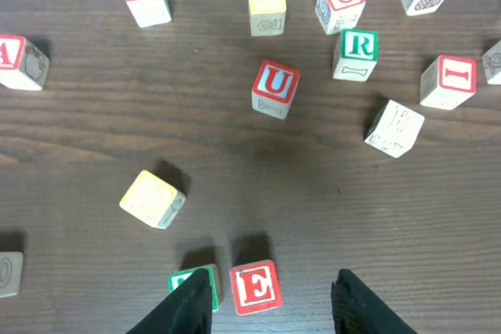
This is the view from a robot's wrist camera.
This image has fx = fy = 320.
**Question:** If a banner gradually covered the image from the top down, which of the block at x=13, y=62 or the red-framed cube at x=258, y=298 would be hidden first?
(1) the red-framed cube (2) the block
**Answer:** (2)

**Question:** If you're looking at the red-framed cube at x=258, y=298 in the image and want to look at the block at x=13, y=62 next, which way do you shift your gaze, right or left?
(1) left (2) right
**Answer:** (1)

